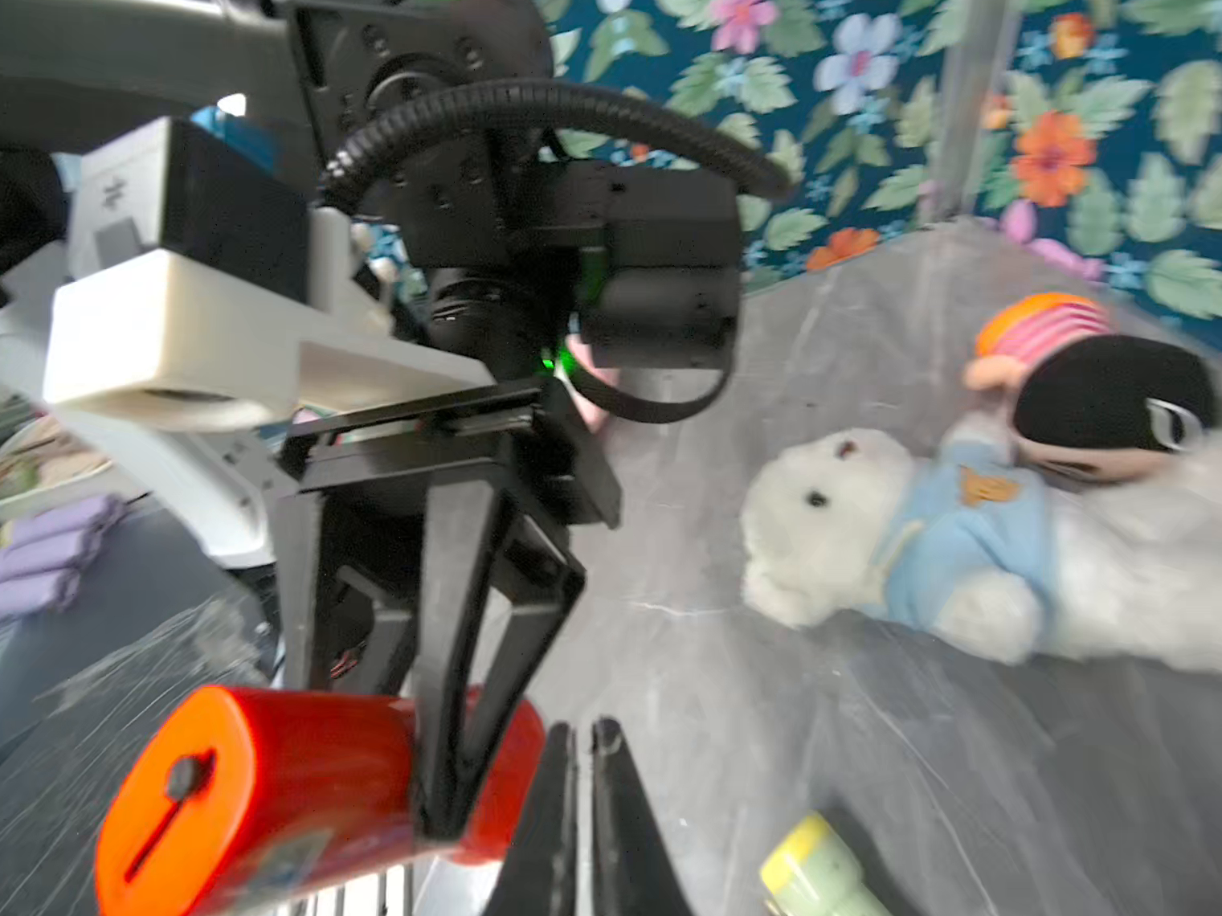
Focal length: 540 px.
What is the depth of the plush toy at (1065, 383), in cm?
38.0
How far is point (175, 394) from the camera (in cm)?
9.7
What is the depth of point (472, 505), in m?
0.134
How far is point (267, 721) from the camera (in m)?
0.092
